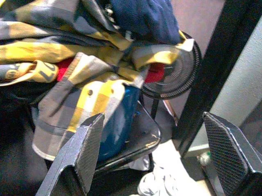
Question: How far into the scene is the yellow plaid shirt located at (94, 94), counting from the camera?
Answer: 10.5 in

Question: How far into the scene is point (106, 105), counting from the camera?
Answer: 10.6 in

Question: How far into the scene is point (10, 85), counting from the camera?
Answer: 9.5 in

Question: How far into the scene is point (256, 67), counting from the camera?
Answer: 22.4 in

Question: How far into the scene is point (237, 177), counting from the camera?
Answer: 2.8 in

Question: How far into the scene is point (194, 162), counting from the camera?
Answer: 36.1 in

